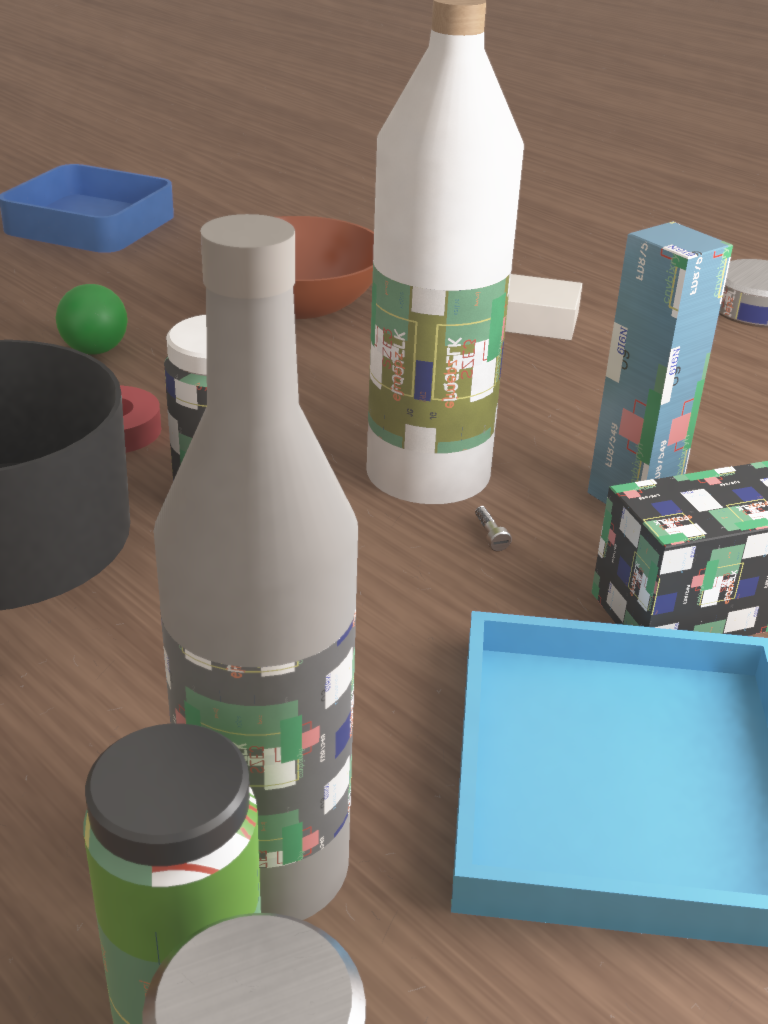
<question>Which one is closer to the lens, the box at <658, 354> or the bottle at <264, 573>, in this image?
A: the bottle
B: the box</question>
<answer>A: the bottle</answer>
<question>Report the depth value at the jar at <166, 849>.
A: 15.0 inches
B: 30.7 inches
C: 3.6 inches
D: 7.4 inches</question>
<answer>A: 15.0 inches</answer>
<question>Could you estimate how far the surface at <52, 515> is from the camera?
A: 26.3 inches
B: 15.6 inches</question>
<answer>A: 26.3 inches</answer>
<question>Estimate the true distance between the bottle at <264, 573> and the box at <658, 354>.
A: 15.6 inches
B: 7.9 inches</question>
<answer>A: 15.6 inches</answer>
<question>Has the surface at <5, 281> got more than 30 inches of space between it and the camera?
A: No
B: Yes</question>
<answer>B: Yes</answer>
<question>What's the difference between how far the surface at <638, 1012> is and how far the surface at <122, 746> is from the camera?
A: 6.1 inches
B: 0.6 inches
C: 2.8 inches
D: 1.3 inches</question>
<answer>C: 2.8 inches</answer>
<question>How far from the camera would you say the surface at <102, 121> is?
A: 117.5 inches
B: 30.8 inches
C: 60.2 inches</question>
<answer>C: 60.2 inches</answer>
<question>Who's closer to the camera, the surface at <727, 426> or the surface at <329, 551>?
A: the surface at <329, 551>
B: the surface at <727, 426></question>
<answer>A: the surface at <329, 551></answer>
